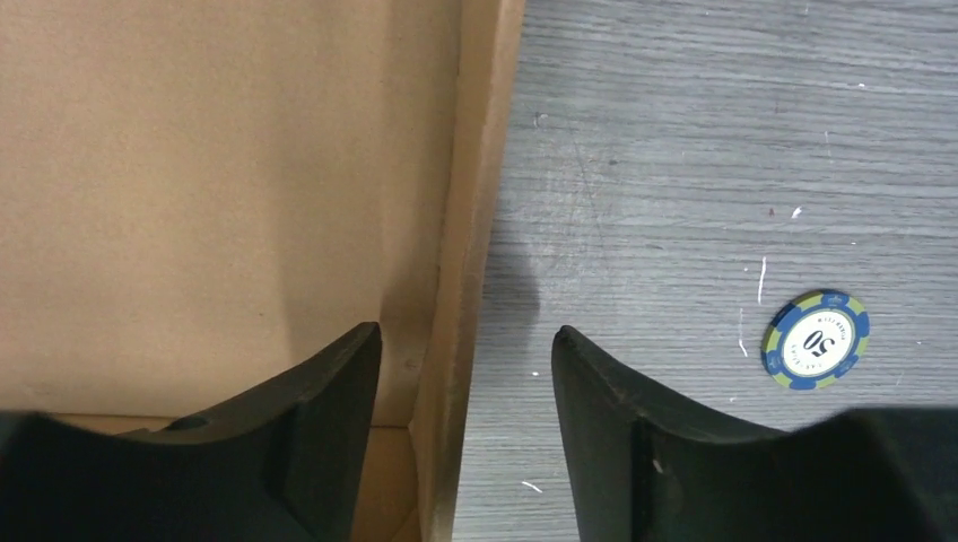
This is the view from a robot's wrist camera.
Prompt: What is the remaining forward travel for the fingers to reach the plain brown corrugated cardboard box seen at [251, 141]?
Options: 4 centimetres | 1 centimetre | 2 centimetres
Response: 4 centimetres

Prompt: How far across, left or right, is the plain brown corrugated cardboard box seen at [251, 141] from the jaws?
Options: left 6 centimetres | right 6 centimetres
Response: left 6 centimetres

Prompt: So is the poker chip seen at [816, 335] left of the fingers, or right of them?
Options: right | left
Response: right

